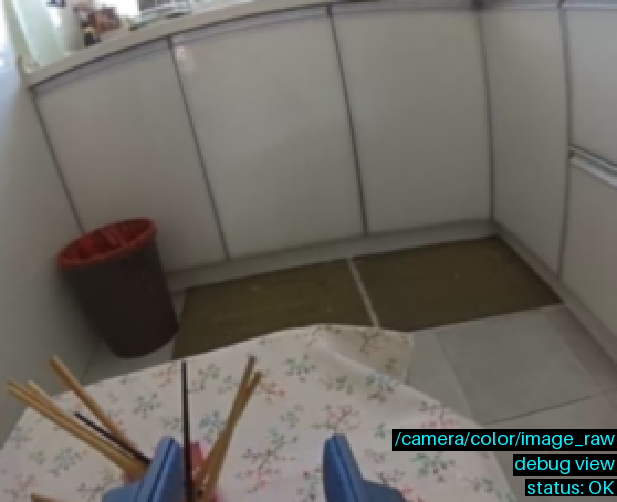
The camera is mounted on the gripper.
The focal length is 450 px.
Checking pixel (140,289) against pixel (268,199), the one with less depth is pixel (140,289).
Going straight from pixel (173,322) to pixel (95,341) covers 244 mm.
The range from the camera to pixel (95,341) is 1147 mm.
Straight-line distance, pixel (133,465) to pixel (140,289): 766 mm.
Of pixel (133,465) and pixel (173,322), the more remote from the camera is pixel (173,322).
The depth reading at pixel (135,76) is 1048 mm.
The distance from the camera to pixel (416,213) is 1301 mm.
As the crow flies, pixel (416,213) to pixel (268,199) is 428 mm.
